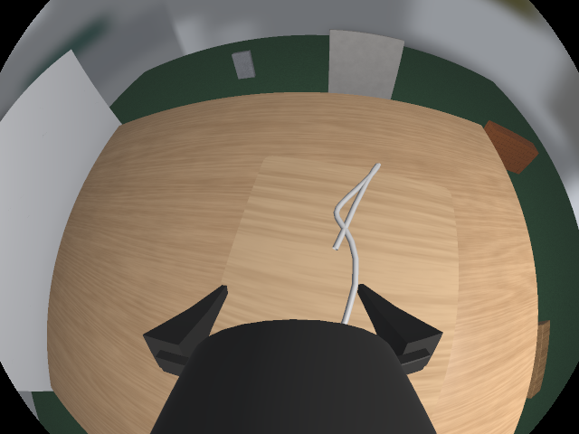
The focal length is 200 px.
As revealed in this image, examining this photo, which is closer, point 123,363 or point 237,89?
point 123,363

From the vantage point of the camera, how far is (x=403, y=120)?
0.294 meters

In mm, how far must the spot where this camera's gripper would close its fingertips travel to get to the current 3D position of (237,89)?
2373

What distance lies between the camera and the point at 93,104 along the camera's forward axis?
29.7 centimetres

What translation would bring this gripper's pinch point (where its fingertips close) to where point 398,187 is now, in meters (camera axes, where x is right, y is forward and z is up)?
(0.139, 0.097, 0.091)

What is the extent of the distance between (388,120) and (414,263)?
24.5 cm

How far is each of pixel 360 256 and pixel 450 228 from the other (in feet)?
0.442

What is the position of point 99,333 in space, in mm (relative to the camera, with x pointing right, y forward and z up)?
(-296, 175, -181)

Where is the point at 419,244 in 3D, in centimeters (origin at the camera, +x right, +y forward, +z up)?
(15.1, 19.9, -3.2)

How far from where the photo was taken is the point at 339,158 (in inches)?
10.35

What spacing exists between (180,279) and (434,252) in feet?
0.998

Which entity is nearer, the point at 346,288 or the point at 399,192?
the point at 346,288

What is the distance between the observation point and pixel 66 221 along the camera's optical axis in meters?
0.278

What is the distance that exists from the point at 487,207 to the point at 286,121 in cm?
36.1

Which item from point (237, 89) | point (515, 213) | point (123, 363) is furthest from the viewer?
point (237, 89)

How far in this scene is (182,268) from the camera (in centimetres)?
21.4

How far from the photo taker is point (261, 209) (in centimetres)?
23.7

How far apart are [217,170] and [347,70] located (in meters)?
1.239

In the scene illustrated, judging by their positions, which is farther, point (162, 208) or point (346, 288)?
point (162, 208)

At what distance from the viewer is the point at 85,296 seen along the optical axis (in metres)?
0.201

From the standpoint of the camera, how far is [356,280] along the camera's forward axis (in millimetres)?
186

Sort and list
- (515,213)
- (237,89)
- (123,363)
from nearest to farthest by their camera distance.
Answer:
1. (123,363)
2. (515,213)
3. (237,89)

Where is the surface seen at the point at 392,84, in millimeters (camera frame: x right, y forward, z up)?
(693, 1030, 895)

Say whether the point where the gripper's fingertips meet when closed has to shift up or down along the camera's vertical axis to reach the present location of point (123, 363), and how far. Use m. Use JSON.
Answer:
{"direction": "down", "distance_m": 0.151}

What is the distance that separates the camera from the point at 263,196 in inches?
9.60

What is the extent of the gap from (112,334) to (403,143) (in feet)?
1.748

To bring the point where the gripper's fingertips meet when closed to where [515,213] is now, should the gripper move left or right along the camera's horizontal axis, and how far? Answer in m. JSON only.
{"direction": "right", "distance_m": 0.402}
